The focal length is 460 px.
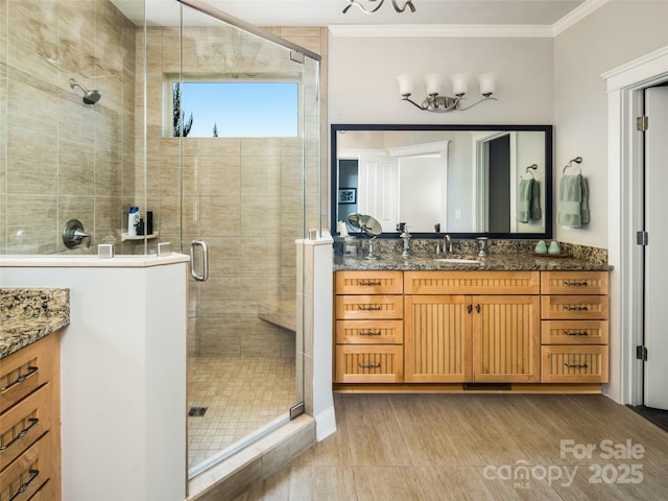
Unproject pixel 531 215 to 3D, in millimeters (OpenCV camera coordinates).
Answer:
(1547, -274, 3621)

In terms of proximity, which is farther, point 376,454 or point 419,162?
point 419,162

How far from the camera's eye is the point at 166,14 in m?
1.75

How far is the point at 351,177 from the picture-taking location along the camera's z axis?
11.8ft

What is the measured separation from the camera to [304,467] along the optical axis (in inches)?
86.0

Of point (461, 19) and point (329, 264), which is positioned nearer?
point (329, 264)

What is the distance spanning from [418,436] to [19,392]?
187cm

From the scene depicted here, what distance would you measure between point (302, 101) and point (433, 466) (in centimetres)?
191

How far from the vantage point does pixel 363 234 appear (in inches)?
143

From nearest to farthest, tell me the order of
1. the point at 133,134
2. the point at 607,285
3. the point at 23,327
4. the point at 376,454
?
1. the point at 23,327
2. the point at 133,134
3. the point at 376,454
4. the point at 607,285

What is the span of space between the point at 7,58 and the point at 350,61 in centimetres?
227

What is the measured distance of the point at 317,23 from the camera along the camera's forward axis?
3.48m

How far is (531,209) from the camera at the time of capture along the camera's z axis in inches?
142

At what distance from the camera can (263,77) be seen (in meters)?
2.24

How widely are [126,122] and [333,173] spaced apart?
1.82 meters

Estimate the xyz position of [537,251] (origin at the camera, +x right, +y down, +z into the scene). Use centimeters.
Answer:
(150, 0, 342)

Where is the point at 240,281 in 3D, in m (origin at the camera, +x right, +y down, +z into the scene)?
(-0.44, 0.15, 2.19)

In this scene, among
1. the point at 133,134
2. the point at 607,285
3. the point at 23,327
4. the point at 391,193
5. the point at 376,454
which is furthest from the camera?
the point at 391,193

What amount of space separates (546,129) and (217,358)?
3040 millimetres

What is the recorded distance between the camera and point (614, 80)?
2.92 metres

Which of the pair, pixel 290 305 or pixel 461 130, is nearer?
pixel 290 305

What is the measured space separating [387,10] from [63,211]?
8.17ft

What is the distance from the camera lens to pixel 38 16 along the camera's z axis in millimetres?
2232
